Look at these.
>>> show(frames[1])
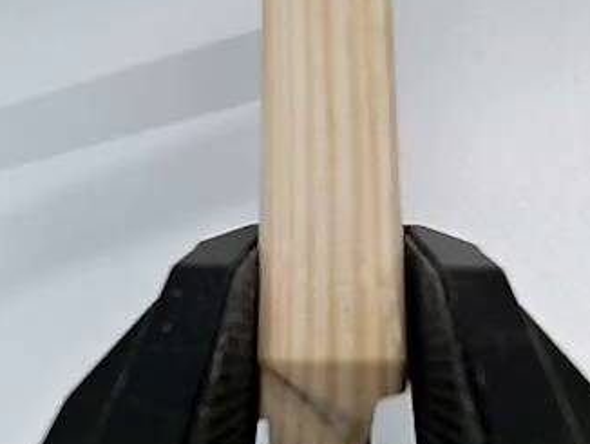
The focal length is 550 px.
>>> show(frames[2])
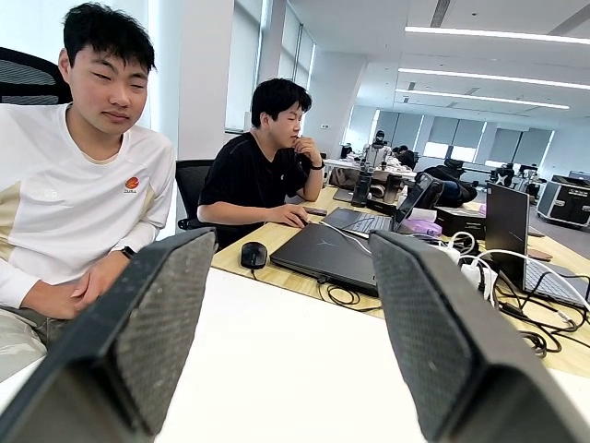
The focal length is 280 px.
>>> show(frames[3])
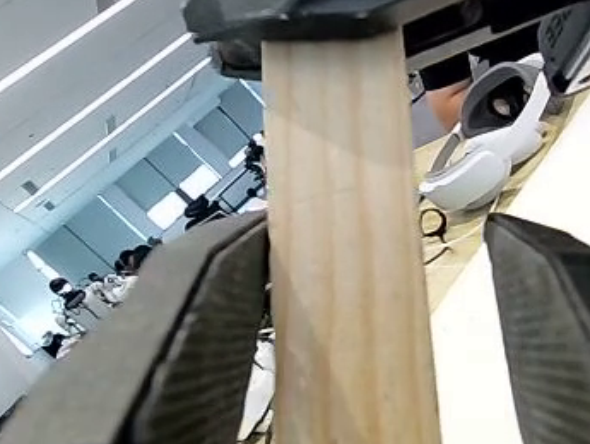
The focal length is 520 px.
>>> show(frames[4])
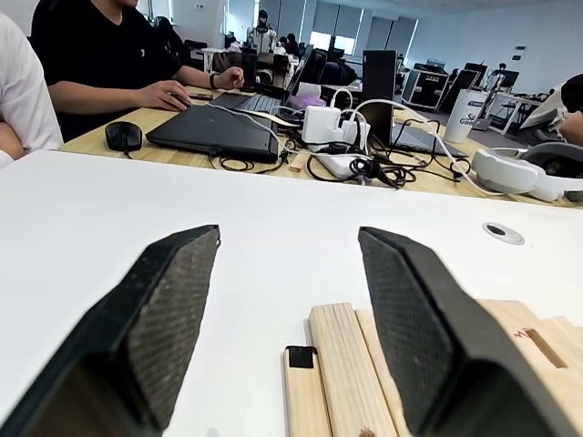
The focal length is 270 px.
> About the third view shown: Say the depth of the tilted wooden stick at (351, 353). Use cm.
Close to 8.3cm.
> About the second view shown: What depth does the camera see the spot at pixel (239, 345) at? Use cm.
It's about 40.5cm away.
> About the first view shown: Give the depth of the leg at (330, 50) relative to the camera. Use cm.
I'd say 9.1cm.
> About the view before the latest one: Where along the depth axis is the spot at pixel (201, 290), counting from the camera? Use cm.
Close to 7.2cm.
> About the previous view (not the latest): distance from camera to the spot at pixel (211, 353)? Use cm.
7.1cm.
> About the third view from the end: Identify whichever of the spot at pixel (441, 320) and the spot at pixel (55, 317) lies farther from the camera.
Probably the spot at pixel (55, 317).
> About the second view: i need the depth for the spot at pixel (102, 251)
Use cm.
Its depth is about 70.4cm.
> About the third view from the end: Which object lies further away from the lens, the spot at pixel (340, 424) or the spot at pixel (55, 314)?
The spot at pixel (55, 314) sits farther back.
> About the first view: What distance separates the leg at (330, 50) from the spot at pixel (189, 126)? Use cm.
Roughly 10.4cm in a straight line.
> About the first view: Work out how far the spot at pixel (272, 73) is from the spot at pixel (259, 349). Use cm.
Around 4.4cm.
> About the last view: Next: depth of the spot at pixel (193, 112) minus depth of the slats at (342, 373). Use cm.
About 57.1cm further away.
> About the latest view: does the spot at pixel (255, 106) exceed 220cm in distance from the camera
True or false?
false
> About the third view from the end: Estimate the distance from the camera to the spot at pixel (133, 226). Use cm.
Maybe 77.4cm.
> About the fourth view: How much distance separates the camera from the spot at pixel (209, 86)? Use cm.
117.7cm, roughly.
